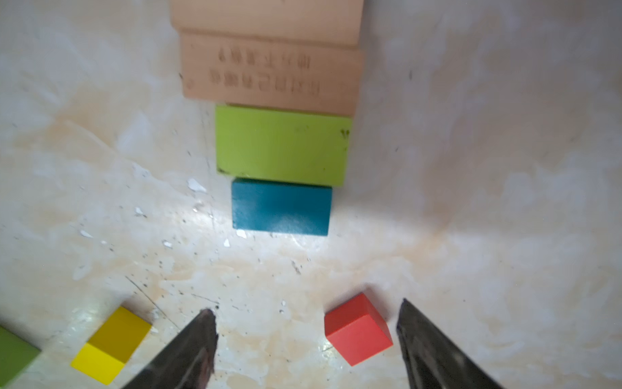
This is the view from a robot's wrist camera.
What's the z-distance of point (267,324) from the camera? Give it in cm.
Roughly 15.5 cm

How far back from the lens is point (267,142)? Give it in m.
Roughly 0.103 m

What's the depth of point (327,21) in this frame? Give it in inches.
Roughly 3.5 in

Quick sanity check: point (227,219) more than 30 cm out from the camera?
No

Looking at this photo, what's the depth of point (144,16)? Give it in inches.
Roughly 4.0 in

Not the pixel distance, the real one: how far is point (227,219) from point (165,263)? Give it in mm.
Roughly 51 mm

